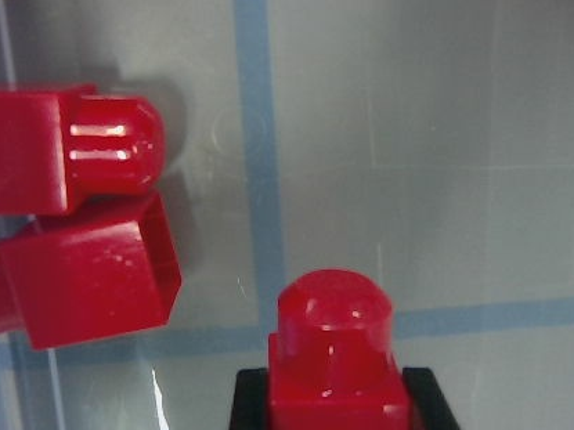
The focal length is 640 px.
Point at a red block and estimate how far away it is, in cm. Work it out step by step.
Position in the image: (338, 393)
Edges: (269, 388), (404, 388)
Size in pixels = 404 - 269 = 135 px
Physical size ~ 2.9 cm
Distance from the camera = focal length * physical size / size in pixels = 640 * 2.9 / 135 = 13.7 cm
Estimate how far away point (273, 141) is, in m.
0.197
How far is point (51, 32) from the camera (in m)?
0.185
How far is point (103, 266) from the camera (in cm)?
16.3
